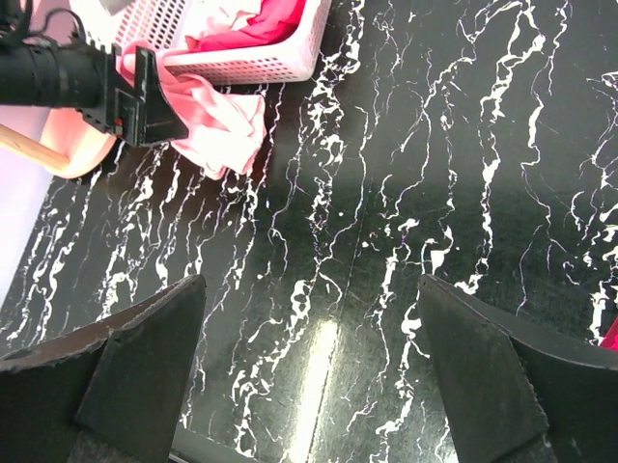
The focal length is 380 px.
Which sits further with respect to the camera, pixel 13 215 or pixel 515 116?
pixel 13 215

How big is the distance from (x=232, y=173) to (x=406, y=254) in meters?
0.268

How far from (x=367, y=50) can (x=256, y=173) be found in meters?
0.222

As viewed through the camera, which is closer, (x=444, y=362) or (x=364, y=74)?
(x=444, y=362)

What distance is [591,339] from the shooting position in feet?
1.084

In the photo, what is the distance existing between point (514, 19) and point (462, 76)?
0.293ft

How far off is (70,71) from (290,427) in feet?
1.374

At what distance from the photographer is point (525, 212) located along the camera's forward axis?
14.88 inches

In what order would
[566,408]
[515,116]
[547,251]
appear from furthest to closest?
[515,116], [547,251], [566,408]

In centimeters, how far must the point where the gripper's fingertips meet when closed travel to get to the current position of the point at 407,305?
27.1

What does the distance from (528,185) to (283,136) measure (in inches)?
11.96

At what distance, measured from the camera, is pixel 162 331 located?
11.0 cm

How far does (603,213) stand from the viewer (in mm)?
353

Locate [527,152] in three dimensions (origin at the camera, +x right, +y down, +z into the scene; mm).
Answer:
(225, -87, 393)

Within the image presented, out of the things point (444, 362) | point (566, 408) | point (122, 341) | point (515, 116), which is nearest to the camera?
point (566, 408)

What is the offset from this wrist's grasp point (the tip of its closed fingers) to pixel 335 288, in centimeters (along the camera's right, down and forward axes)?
(2.7, 4.1, 27.9)

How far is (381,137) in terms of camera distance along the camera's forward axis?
46.0cm

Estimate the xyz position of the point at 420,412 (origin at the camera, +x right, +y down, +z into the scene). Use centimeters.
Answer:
(10.4, 17.1, 36.4)

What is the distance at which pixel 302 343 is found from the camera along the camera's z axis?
425 mm

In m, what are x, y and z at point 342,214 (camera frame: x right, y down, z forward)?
(0.035, -0.025, 0.451)

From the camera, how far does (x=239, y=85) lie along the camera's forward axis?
22.44 inches

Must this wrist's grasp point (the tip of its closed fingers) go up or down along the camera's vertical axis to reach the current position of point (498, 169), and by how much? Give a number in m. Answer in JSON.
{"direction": "up", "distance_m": 0.090}

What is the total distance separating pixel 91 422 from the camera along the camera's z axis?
75 millimetres

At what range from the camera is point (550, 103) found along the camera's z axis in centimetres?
39.8

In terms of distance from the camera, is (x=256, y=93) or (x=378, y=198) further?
(x=256, y=93)

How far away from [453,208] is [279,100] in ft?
0.941

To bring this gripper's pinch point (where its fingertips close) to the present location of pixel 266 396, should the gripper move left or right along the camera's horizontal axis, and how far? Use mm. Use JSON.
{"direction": "left", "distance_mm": 50}
